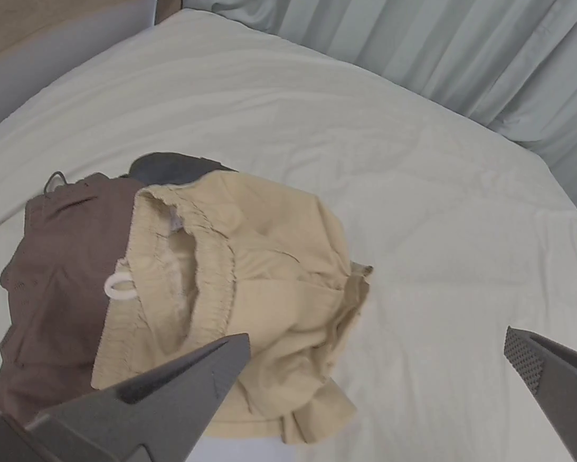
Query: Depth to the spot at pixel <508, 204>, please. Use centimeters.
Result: 62.3cm
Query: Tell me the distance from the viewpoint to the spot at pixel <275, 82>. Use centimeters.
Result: 66.7cm
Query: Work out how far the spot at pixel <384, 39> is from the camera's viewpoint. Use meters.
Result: 0.890m
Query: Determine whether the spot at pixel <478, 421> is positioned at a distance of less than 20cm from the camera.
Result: no
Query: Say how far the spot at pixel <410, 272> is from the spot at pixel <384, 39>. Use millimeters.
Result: 985mm
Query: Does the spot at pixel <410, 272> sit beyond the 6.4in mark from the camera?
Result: yes
